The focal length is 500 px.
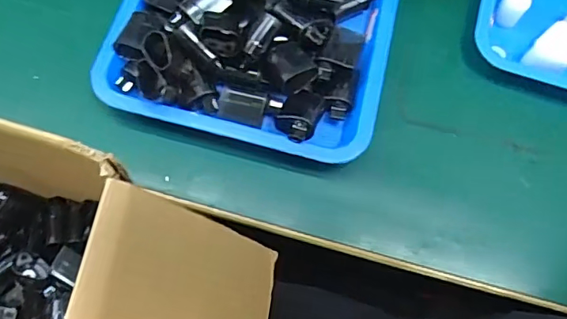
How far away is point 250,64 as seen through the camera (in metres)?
0.476

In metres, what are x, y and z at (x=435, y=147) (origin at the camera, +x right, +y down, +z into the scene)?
(0.144, -0.012, 0.492)

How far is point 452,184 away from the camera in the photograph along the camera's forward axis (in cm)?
48.9

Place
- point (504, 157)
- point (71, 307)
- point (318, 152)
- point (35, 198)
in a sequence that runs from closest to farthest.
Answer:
1. point (71, 307)
2. point (318, 152)
3. point (504, 157)
4. point (35, 198)

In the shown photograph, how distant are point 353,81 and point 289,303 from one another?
23.5cm

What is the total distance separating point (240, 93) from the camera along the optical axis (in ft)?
1.538

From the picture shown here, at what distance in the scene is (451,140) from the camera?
19.49 inches

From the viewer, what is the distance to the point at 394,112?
50.0 cm

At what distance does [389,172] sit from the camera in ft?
1.589

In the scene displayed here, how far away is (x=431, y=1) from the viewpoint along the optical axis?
561 millimetres

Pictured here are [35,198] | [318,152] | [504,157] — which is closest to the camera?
[318,152]

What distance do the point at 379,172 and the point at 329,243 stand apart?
0.084m

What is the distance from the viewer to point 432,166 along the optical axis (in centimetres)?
48.8

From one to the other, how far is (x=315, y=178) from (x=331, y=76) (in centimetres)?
9.7

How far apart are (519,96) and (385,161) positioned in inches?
6.21

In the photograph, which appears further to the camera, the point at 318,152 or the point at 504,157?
the point at 504,157

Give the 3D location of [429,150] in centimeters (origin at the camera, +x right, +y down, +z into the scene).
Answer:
(13.8, -0.9, 49.1)

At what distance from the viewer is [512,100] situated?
1.694 ft

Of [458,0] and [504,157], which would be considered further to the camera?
[458,0]

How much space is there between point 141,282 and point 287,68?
24.1cm

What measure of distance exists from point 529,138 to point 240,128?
0.904 feet

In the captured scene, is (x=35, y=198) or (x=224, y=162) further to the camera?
(x=35, y=198)

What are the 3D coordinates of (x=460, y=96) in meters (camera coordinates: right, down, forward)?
(0.178, -0.064, 0.519)
